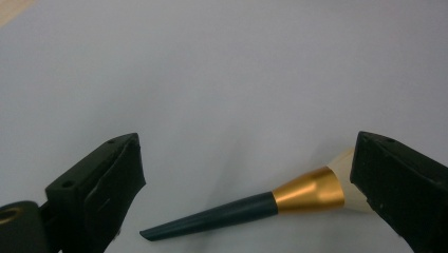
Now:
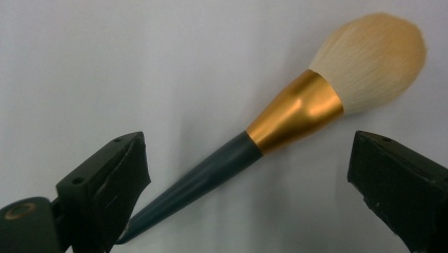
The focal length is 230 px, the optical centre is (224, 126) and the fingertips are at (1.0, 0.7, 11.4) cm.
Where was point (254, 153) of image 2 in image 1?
[271, 209]
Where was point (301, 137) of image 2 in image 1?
[309, 212]
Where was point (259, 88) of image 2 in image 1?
[288, 167]
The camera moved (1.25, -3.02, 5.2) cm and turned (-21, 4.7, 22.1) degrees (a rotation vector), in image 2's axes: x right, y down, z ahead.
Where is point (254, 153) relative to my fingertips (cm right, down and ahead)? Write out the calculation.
In image 1: (271, 209)
Lens distortion: small
With the camera's turn undone = (271, 209) rotated by (21, -4.7, -22.1) degrees = (261, 104)
Shift in y = 104 − 153 = -49 px
Pixels from centre = 104 − 126 = -22 px
Depth = (focal length × move down − pixels from centre × move ahead) / shift = (230 × (-3.02) − (-22) × 5.2) / (-49) = (-694.6 − (-114.4)) / (-49) = -580.2 / (-49) = 11.8 cm
Right of the camera = (x − centre x) × depth / focal length = (254 − 224) × 11.8 / 230 = 1.5 cm
Down from the camera = (y − centre y) × depth / focal length = (153 − 126) × 11.8 / 230 = 1.4 cm
Offset = (right, down, depth) − fingertips = (1.5, 1.4, 11.8) − (1.0, 0.7, 11.4) = (0.5, 0.7, 0.4) cm
Between the fingers? yes
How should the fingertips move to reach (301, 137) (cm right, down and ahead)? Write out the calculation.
In image 1: (309, 212)
Lens distortion: small
With the camera's turn undone = (309, 212) rotated by (21, -4.7, -22.1) degrees = (294, 93)
Shift in y = 93 − 137 = -44 px
Pixels from centre = 93 − 126 = -33 px
Depth = (focal length × move down − pixels from centre × move ahead) / shift = (230 × (-3.02) − (-33) × 5.2) / (-44) = (-694.6 − (-171.6)) / (-44) = -523 / (-44) = 11.9 cm
Right of the camera = (x − centre x) × depth / focal length = (301 − 224) × 11.9 / 230 = 4.0 cm
Down from the camera = (y − centre y) × depth / focal length = (137 − 126) × 11.9 / 230 = 0.6 cm
Offset = (right, down, depth) − fingertips = (4.0, 0.6, 11.9) − (1.0, 0.7, 11.4) = (3.0, -0.1, 0.5) cm
Between the fingers? maybe
